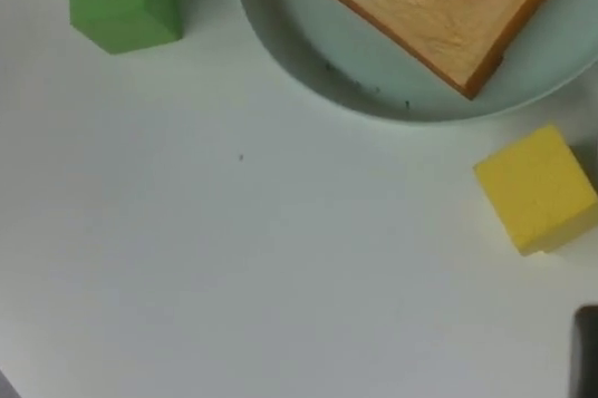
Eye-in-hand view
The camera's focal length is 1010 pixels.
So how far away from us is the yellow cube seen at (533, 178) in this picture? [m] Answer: 0.369 m
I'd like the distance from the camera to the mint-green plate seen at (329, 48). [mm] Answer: 438 mm
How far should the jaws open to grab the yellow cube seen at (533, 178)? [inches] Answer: 1.4 in
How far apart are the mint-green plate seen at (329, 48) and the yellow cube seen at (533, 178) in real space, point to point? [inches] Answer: 4.7 in
